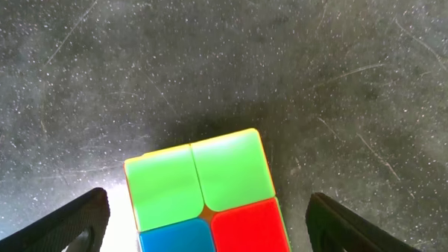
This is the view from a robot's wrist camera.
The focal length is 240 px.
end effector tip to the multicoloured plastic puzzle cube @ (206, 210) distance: 1.6 centimetres
